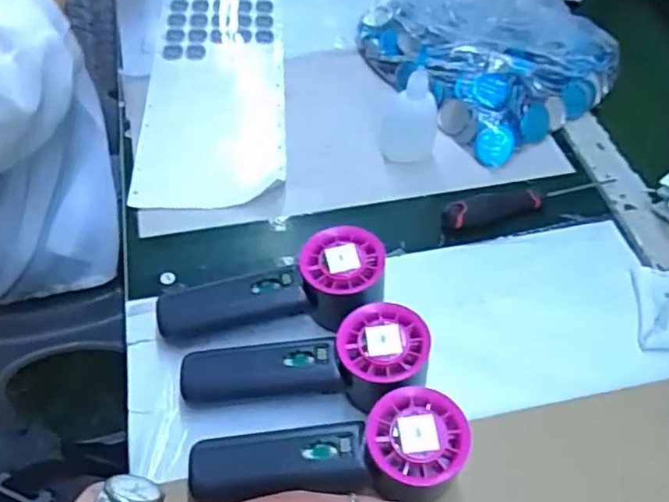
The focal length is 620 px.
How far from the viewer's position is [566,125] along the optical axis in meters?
0.60

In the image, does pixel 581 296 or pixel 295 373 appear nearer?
pixel 295 373

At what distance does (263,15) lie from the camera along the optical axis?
70.2 centimetres

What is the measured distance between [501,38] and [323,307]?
1.126ft

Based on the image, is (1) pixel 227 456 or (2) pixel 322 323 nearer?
(1) pixel 227 456

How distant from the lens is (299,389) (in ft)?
1.25

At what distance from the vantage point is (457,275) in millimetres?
480

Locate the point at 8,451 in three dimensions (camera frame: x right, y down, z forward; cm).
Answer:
(-16.6, 10.3, 30.8)

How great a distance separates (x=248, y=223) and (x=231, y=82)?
20.5cm

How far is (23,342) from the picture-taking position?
0.79m

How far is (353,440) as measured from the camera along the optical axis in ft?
1.12

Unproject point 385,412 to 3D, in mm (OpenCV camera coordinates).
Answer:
(29, 93, 345)

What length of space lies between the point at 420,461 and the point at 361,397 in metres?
0.08

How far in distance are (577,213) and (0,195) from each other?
54.1cm

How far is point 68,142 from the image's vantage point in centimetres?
70.0

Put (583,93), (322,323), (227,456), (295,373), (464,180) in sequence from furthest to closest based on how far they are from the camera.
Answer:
(583,93), (464,180), (322,323), (295,373), (227,456)

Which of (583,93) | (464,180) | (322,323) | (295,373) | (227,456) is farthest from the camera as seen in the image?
(583,93)

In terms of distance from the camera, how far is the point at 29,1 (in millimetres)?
539

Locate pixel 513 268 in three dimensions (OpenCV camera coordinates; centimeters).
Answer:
(14.0, 1.6, 48.5)

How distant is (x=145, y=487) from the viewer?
292 millimetres

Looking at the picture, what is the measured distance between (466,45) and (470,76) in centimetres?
5.1

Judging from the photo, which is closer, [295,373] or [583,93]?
[295,373]

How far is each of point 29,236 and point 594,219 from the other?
0.56m
